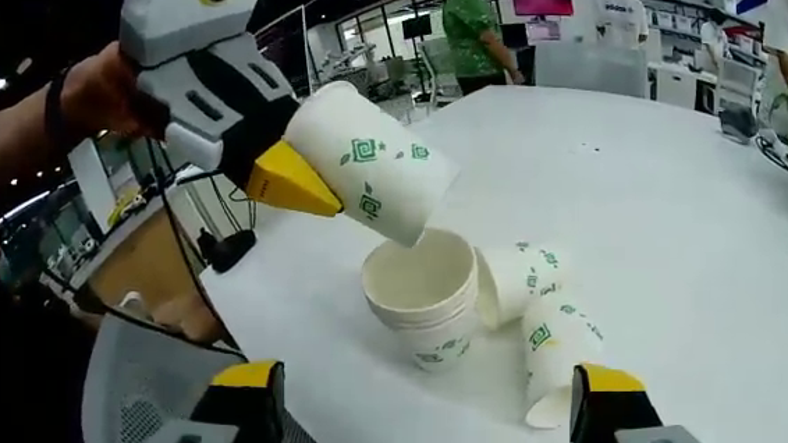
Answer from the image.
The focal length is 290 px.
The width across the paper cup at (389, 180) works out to 49 millimetres.
